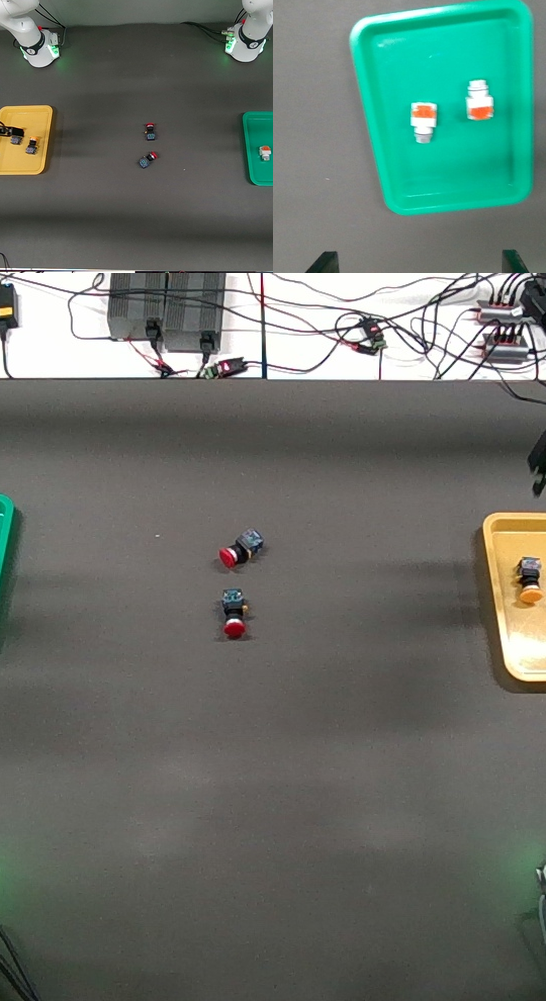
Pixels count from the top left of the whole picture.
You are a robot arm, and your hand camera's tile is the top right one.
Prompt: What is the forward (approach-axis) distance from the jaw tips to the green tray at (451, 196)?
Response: around 35.5 cm

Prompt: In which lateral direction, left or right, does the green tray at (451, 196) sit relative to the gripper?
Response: right

